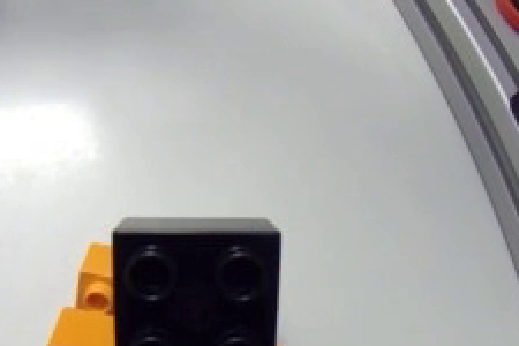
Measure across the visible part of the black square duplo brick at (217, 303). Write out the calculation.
Actual size ≈ 3.2 cm
Opposite edges: (116, 303), (275, 303)
Apparent size = 275 − 116 = 159 px
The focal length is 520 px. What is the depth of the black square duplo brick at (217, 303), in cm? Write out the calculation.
Depth = focal length × actual size / apparent size = 520 × 3.2 / 159 = 10.5 cm
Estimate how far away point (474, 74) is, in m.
0.232
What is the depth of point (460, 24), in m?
0.233
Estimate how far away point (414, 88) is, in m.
0.258
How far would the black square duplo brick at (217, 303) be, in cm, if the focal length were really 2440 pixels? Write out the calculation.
Depth = focal length × actual size / apparent size = 2440 × 3.2 / 159 = 49.1 cm
